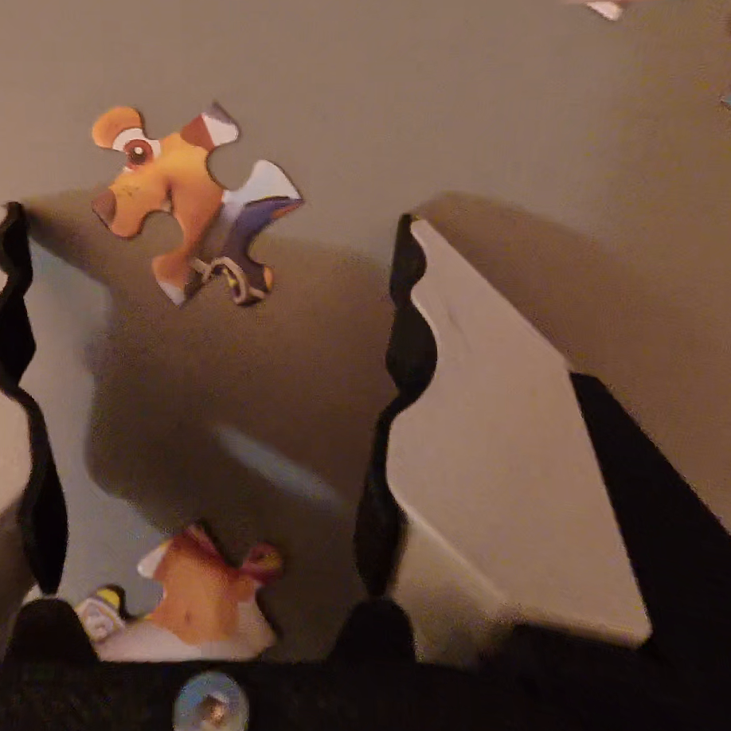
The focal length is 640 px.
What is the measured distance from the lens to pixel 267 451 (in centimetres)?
15.2

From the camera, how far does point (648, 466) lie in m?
0.088

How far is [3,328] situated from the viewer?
88mm

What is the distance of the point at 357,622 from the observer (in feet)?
0.215

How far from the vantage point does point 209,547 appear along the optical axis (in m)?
0.149

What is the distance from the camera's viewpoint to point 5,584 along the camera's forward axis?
64 mm

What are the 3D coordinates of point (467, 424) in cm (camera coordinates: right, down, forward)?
(1.1, 0.6, 8.8)

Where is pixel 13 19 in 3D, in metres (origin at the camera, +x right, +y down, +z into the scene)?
(-0.083, -0.082, 0.127)

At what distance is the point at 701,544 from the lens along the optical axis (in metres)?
0.080

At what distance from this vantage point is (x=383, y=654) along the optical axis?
6.3cm

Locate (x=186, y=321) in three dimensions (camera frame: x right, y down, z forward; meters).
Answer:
(-0.043, -0.011, 0.144)

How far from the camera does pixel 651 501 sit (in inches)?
3.29
